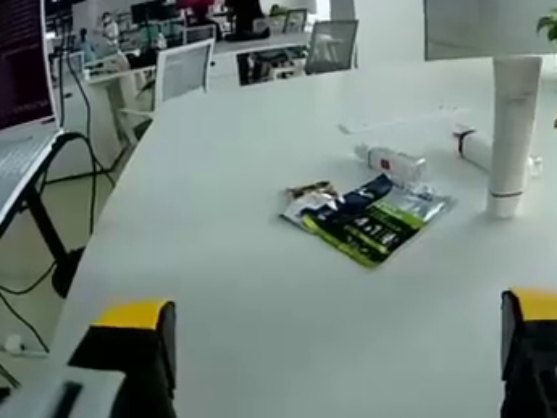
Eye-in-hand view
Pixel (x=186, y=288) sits 340 millimetres from the camera.
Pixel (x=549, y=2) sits 1714 millimetres from the camera.
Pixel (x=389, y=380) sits 219 millimetres from the camera.
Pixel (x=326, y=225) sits 387 millimetres from the camera.
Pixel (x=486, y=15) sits 2461 millimetres from the camera.
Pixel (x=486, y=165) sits 415 millimetres from the camera.
